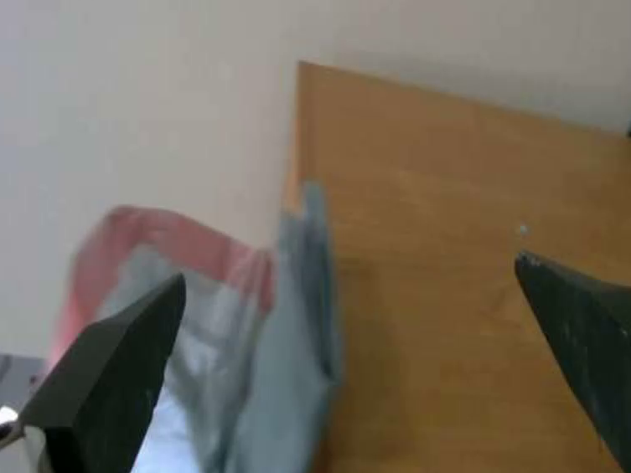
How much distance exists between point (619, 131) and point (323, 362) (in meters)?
0.534

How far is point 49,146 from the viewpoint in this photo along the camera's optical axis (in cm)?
44.9

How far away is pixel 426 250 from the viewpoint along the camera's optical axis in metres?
0.253

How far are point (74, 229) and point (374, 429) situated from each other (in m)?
0.465

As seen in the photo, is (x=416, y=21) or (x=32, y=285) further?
(x=32, y=285)

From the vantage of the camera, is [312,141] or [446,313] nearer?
[446,313]

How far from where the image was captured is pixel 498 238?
10.87 inches

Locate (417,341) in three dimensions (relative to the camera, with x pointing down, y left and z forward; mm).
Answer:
(40, -52, 206)

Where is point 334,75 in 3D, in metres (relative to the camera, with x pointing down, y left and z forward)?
(-0.117, -0.019, 0.397)

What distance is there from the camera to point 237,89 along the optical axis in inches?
17.00

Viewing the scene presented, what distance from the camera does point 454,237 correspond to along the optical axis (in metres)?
0.268

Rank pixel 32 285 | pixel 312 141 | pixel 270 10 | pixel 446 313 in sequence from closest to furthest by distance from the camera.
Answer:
pixel 446 313
pixel 312 141
pixel 270 10
pixel 32 285

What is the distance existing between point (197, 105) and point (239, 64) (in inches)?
2.31

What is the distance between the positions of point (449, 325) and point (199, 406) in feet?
0.467

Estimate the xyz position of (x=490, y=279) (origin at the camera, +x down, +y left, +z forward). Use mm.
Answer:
(20, -107, 247)

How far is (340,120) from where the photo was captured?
1.109ft

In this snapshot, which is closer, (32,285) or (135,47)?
(135,47)

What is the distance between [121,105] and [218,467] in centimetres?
32.6

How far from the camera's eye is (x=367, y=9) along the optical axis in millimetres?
402

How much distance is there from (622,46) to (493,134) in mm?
197

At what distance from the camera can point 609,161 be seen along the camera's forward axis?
1.300ft

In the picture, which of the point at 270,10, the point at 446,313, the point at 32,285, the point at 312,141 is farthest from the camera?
the point at 32,285

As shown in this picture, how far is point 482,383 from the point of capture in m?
0.197
